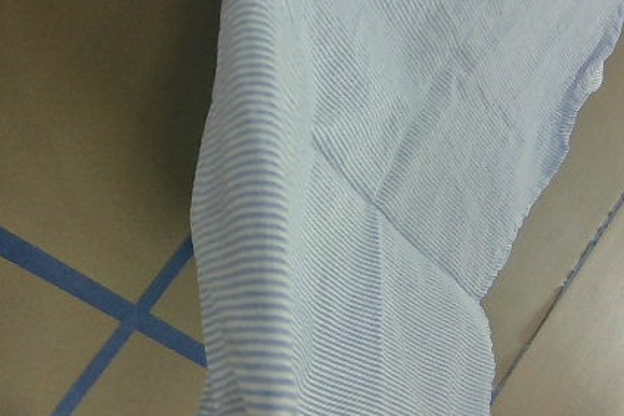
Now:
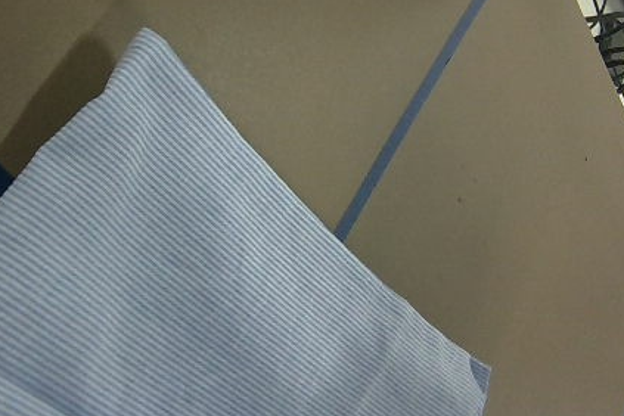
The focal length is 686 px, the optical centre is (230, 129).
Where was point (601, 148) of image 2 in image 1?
out of view
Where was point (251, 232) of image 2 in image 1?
out of view
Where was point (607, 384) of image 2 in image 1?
out of view
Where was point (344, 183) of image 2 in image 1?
out of view
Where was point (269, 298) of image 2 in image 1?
out of view
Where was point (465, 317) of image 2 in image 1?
out of view
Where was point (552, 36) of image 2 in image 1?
out of view
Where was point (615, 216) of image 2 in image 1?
out of view
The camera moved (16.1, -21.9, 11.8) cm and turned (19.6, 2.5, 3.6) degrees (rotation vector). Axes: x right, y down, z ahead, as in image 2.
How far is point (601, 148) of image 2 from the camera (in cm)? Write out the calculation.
Same point in image 1: out of view, so can't triangulate
Depth by eye ~ 56.4 cm
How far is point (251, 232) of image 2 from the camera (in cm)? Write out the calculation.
Same point in image 1: out of view, so can't triangulate
Depth by eye ~ 32.1 cm
